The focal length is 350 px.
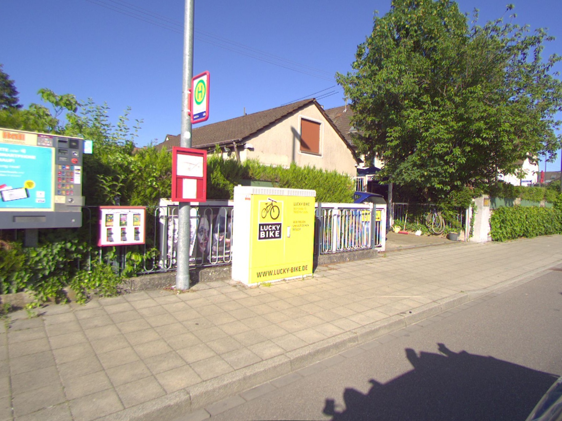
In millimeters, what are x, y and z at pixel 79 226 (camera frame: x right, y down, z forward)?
(-2426, 181, 4262)

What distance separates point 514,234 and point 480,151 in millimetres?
4792

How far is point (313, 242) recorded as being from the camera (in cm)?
745

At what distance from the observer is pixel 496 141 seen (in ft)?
37.9

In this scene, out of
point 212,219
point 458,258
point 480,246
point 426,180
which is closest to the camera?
point 212,219

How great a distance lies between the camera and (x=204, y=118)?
4678 mm

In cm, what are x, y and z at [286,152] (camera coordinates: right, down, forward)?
(21, -216, 1330)

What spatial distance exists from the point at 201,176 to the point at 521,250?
10488 millimetres

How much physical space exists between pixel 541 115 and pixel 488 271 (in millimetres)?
7140

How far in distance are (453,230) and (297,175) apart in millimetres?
8293

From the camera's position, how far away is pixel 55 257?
4237mm

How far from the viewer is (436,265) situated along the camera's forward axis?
7.92 m

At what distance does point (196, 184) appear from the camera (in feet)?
16.8

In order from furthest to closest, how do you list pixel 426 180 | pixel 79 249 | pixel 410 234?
pixel 410 234, pixel 426 180, pixel 79 249

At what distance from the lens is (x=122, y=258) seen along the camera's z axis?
4977mm

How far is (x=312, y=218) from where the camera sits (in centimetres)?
623

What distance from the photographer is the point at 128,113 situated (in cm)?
514

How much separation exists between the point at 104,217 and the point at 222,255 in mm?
2083

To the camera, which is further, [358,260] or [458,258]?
[458,258]

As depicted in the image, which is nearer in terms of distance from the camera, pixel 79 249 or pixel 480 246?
pixel 79 249

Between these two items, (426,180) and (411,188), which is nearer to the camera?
(426,180)

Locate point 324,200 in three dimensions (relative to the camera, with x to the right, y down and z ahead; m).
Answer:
(0.97, -0.22, 7.73)

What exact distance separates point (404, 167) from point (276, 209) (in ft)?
26.7
